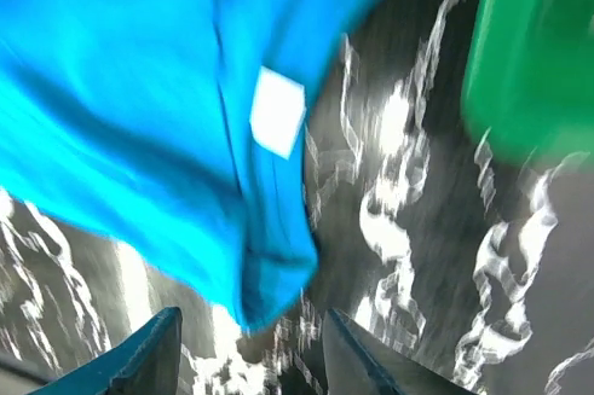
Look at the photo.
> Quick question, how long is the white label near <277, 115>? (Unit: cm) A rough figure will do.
Roughly 3 cm.
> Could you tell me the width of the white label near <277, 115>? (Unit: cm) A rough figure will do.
Roughly 2 cm.
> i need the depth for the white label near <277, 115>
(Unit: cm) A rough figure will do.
Roughly 21 cm.
